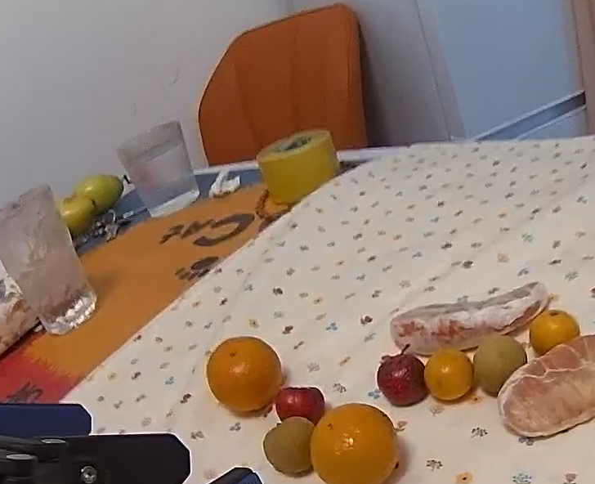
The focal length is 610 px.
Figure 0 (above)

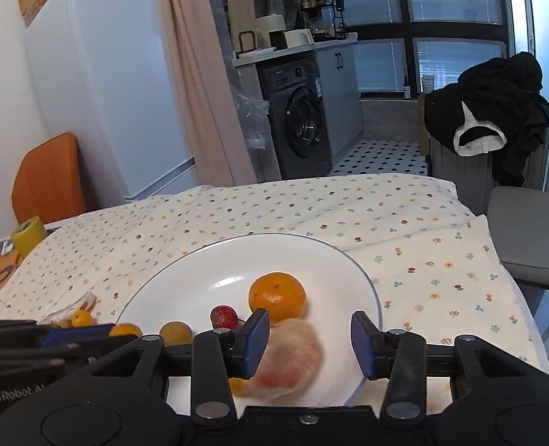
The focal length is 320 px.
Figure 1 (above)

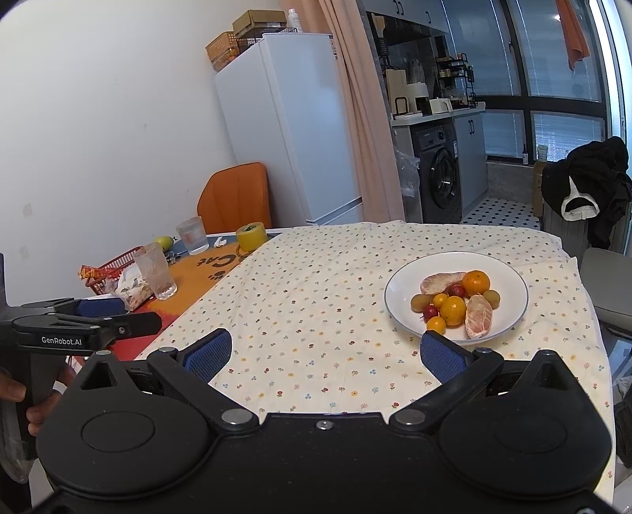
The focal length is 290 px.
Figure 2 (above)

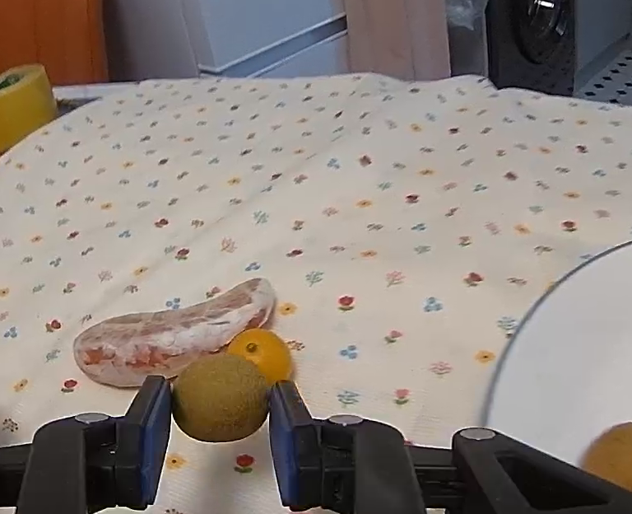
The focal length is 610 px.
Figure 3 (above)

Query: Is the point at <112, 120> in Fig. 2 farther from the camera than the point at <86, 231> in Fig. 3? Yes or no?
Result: yes
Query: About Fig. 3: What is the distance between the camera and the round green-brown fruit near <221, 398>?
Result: 13.3 cm
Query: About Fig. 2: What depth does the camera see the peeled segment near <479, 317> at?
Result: 32.7 cm
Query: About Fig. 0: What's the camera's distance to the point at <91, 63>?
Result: 127.3 cm
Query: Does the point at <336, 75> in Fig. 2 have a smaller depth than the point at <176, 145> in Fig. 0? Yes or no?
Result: no
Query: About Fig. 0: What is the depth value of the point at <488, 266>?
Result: 36.6 cm
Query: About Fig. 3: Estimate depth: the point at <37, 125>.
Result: 46.9 cm
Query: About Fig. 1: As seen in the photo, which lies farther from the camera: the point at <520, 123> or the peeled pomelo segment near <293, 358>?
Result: the point at <520, 123>
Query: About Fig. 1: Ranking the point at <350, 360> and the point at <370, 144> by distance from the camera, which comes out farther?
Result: the point at <370, 144>
